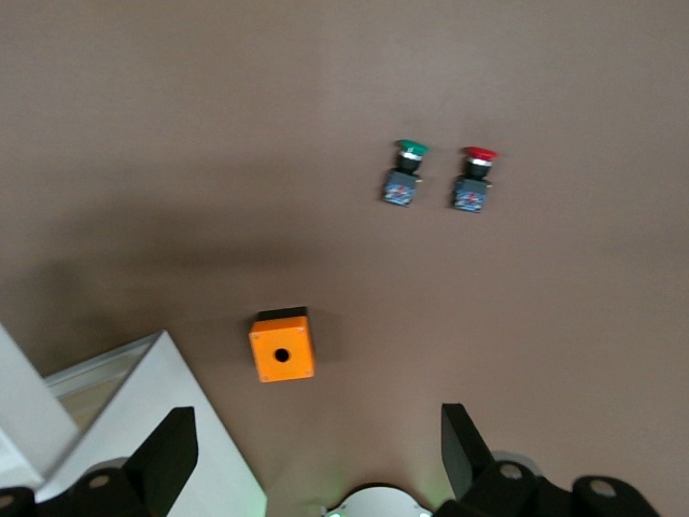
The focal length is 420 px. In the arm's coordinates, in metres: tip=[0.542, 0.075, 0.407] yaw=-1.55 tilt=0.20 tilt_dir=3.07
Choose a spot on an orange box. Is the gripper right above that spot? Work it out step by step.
Orange box: pixel (282, 347)
Going straight down, the gripper lands at: (341, 208)
Offset right in the picture ≈ -0.079 m
Offset up in the picture ≈ -0.174 m
Picture right, in the arm's axes = (cos(yaw), sin(yaw)) = (cos(-1.55), sin(-1.55)) = (0.021, -1.000)
Picture up, in the arm's axes = (-sin(yaw), cos(yaw)) = (1.000, 0.021)
Move = offset right * picture right + offset up * picture up = -0.079 * (0.021, -1.000) + (-0.174) * (1.000, 0.021) = (-0.176, 0.075) m
Target = tip + move = (0.542, 0.075) + (-0.176, 0.075) = (0.366, 0.150) m
Distance to move = sqrt((-0.176)^2 + 0.075^2) = 0.191 m
Lined up (within 0.02 m)? 0.191 >= 0.02, so no
